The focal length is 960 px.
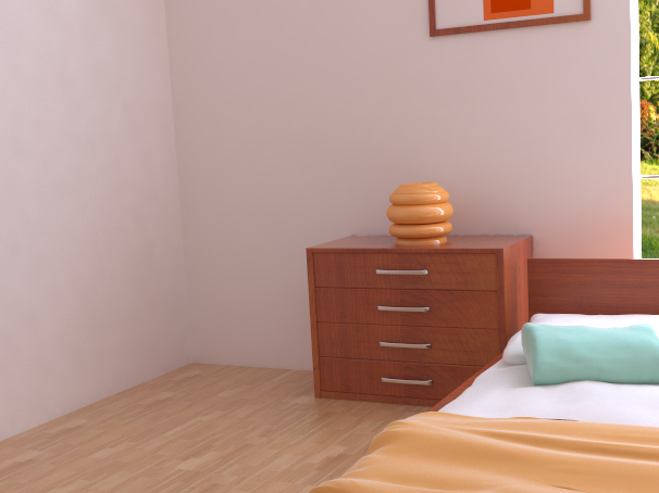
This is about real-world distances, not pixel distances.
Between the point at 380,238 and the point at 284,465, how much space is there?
1257mm

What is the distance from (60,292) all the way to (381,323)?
1.30m

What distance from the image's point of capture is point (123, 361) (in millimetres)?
4229

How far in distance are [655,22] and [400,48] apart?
2.16 meters

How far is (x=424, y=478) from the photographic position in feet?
6.73

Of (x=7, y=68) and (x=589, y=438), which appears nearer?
(x=589, y=438)

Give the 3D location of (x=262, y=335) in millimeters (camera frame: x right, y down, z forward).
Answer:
(-313, 415, 4501)

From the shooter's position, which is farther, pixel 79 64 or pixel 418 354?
pixel 79 64

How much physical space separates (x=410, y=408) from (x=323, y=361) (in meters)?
0.42

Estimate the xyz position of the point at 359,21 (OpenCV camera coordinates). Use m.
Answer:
(0.13, -0.95, 4.09)

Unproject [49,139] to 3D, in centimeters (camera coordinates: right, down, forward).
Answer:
(-111, -42, 382)

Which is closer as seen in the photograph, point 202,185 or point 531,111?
point 531,111

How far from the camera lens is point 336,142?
421 cm

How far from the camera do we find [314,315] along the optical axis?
12.8 ft

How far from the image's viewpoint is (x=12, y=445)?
352 cm

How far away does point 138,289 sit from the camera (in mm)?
4329

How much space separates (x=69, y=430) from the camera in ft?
12.0

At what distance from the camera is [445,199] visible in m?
3.77

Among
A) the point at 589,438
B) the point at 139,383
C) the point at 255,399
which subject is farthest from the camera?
the point at 139,383

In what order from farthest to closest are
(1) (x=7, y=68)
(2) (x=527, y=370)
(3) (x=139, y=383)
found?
1. (3) (x=139, y=383)
2. (1) (x=7, y=68)
3. (2) (x=527, y=370)

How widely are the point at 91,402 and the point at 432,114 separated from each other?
6.12ft

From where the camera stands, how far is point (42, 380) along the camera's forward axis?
12.4ft

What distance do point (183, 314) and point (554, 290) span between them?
6.11ft
